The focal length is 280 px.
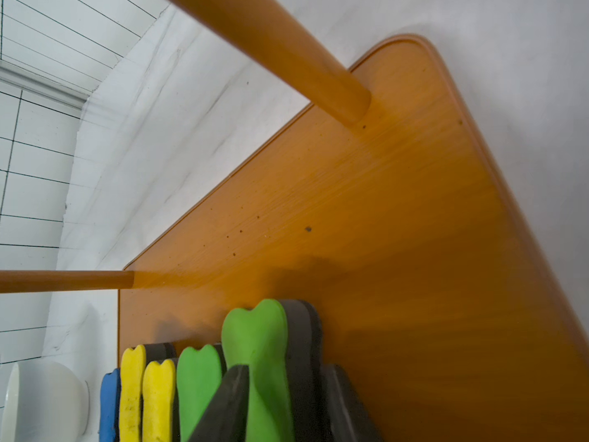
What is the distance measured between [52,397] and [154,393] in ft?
0.756

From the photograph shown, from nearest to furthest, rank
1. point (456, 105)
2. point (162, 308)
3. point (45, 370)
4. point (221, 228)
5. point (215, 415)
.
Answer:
point (215, 415) < point (456, 105) < point (221, 228) < point (162, 308) < point (45, 370)

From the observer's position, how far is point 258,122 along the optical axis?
0.168 metres

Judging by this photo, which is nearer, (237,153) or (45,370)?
(237,153)

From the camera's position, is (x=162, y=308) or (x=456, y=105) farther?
(x=162, y=308)

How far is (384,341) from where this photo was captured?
96mm

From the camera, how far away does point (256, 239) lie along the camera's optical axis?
0.483 feet

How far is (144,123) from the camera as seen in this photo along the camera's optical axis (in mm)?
307

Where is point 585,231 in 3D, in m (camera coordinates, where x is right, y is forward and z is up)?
(0.073, 0.072, -0.002)

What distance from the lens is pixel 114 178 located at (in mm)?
358

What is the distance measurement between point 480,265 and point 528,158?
1.24 inches

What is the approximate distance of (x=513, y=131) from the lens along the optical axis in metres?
0.084

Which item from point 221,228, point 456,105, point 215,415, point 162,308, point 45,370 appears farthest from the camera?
point 45,370

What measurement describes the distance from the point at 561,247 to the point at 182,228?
199mm

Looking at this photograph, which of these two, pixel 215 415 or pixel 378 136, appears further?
pixel 378 136

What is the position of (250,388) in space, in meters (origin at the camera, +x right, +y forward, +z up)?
(-0.014, 0.090, -0.051)

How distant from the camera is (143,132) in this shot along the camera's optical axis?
306 millimetres

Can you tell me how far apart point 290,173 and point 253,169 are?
3.0 centimetres

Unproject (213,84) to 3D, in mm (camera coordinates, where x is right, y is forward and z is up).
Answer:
(-63, 213, 98)

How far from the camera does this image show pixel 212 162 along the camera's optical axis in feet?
0.650

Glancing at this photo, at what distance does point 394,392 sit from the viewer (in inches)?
3.62

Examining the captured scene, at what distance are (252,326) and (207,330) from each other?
0.075 metres
